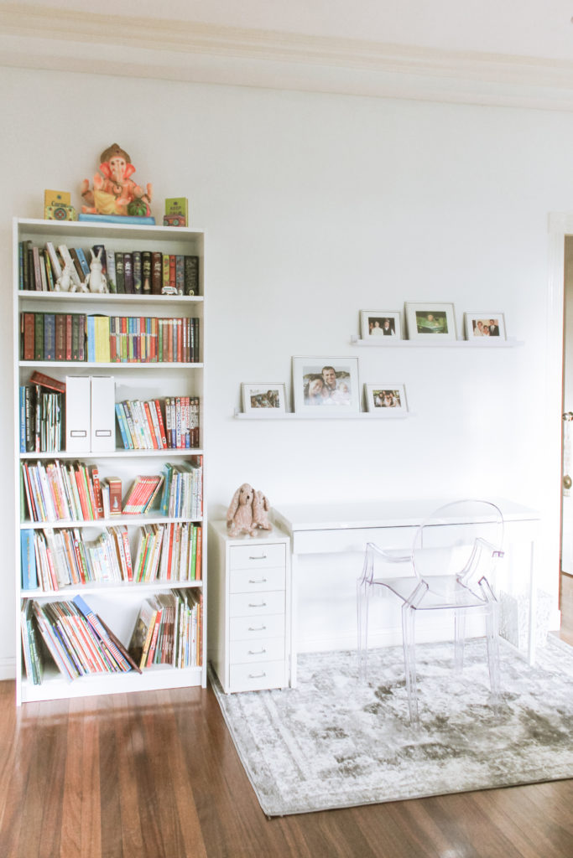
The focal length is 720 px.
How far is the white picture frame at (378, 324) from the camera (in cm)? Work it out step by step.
Endpoints: (359, 327), (401, 327)
True span ≈ 20.7 cm
Span in pixels = 401 - 359 = 42 px
Distance = focal length * true span / span in pixels = 720 * 20.7 / 42 = 354.9 cm
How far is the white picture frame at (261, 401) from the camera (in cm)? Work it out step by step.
Endpoints: (241, 399), (285, 399)
True span ≈ 21.2 cm
Span in pixels = 285 - 241 = 44 px
Distance = focal length * true span / span in pixels = 720 * 21.2 / 44 = 346.9 cm
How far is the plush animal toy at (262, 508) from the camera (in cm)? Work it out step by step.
Endpoints: (258, 490), (263, 530)
True span ≈ 17.8 cm
Span in pixels = sqrt((263 - 258)^2 + (530 - 490)^2) = 40 px
Distance = focal length * true span / span in pixels = 720 * 17.8 / 40 = 320.4 cm
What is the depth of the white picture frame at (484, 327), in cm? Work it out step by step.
Endpoints: (464, 327), (505, 327)
True span ≈ 21.4 cm
Span in pixels = 505 - 464 = 41 px
Distance = focal length * true span / span in pixels = 720 * 21.4 / 41 = 375.8 cm
